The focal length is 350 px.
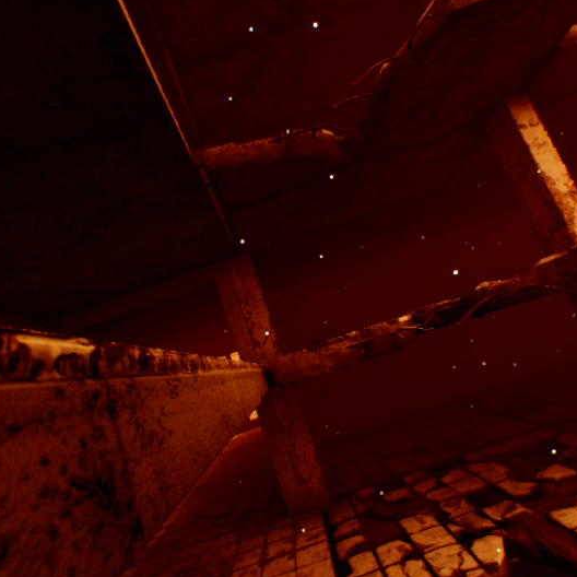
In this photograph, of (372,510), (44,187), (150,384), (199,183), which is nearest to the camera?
(150,384)

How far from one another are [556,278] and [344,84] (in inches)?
282

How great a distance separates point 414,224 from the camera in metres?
10.9

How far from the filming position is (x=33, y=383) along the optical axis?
1.37ft

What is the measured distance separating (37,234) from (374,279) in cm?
1084

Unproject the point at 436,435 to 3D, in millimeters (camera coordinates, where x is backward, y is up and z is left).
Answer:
(-9065, -3838, -3809)

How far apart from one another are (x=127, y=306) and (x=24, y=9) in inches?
250

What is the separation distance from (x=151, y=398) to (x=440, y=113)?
20.4ft

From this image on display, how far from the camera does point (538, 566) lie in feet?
25.2

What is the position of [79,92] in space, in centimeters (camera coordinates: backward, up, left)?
(-306, 169, 183)

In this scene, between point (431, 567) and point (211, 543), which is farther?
point (211, 543)

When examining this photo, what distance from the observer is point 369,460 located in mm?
8729

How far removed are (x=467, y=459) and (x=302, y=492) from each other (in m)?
3.42

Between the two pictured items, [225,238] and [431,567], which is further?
[225,238]

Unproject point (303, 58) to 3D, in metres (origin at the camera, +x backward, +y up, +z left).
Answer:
(-7.58, 4.70, -0.27)

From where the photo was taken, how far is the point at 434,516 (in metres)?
5.50

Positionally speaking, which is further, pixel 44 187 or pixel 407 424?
pixel 407 424

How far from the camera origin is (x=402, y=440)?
9490mm

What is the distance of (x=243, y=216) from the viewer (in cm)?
639

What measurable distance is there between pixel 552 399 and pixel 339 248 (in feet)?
21.9

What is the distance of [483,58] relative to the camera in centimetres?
478

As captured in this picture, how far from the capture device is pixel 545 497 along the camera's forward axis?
16.8 feet

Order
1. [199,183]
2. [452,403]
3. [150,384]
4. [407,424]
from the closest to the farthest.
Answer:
[150,384]
[199,183]
[407,424]
[452,403]
